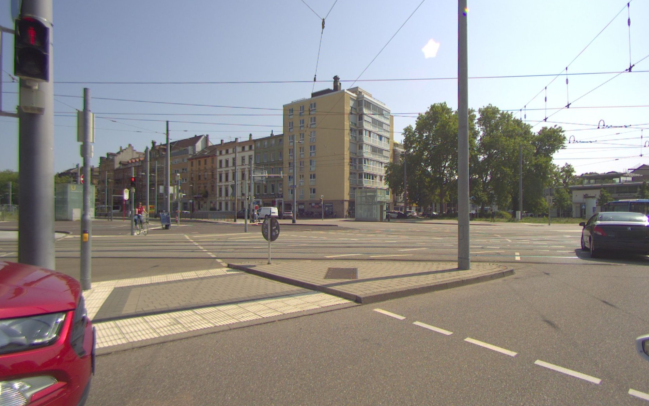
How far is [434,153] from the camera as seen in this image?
188ft

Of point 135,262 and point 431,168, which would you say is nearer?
point 135,262

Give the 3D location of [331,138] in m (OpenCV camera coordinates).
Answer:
(1.36, -11.66, 63.08)

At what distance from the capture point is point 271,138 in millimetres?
73638

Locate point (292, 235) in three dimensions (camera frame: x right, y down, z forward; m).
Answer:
(-1.65, 1.60, 17.45)

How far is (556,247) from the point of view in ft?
39.0

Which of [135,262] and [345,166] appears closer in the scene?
[135,262]

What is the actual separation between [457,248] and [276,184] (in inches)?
2604

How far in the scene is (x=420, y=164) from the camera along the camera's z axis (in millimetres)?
58176

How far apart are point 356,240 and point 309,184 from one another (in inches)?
2052

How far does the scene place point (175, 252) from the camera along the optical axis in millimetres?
10412

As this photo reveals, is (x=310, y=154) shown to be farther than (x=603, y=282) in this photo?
Yes

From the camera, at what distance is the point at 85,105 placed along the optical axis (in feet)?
20.1

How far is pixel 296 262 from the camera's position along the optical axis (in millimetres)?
8090

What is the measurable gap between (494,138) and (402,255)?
54.6m

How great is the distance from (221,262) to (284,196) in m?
61.9

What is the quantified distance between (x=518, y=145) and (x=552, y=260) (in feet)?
186

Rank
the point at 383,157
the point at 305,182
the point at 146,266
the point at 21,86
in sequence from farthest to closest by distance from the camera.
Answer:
the point at 383,157, the point at 305,182, the point at 146,266, the point at 21,86

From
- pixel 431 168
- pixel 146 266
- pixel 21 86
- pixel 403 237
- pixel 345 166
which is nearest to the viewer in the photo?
pixel 21 86

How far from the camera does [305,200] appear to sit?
67.1 meters

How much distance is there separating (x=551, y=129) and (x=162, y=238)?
70.3 m

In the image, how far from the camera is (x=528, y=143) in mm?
63524

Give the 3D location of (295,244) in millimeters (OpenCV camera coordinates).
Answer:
(-1113, 1532, 12948)
